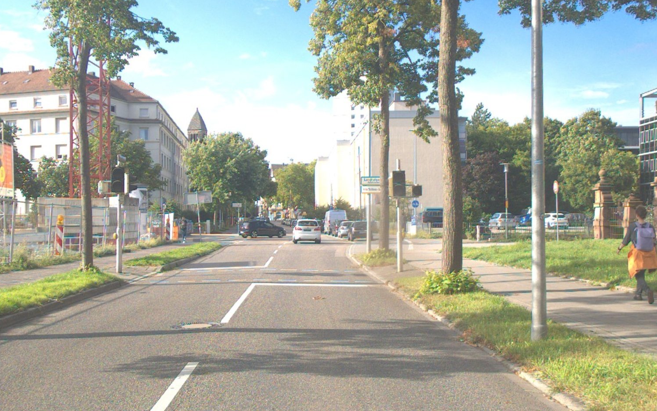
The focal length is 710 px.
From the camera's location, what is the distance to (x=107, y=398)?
20.9 feet

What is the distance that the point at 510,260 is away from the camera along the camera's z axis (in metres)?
22.4

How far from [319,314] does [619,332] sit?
499 centimetres

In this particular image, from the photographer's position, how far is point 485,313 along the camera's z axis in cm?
1138

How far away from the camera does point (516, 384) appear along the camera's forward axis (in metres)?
7.13

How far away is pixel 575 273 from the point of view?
57.6 ft

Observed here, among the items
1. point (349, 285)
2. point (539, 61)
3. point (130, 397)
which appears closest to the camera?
point (130, 397)

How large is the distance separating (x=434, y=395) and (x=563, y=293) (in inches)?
346

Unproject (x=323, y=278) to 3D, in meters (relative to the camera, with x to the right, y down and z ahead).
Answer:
(-0.15, 2.05, 20.87)

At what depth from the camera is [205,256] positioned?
34673 mm

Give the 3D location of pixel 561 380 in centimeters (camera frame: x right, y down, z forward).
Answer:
(223, 160, 679)

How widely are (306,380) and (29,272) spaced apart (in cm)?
1678

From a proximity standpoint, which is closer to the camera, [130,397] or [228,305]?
[130,397]

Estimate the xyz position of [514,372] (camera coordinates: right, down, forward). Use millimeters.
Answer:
(2010, 1719, 7637)

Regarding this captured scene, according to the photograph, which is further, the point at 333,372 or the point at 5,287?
the point at 5,287

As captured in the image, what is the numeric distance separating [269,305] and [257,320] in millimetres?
2138

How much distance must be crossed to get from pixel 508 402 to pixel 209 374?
9.62 feet

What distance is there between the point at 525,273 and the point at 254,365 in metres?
13.3

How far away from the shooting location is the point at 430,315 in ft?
41.1

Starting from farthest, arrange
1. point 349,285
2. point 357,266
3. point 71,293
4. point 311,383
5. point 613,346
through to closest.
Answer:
point 357,266
point 349,285
point 71,293
point 613,346
point 311,383

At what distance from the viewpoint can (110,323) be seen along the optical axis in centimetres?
1141

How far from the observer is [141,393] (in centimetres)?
644

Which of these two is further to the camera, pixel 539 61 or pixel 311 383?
pixel 539 61
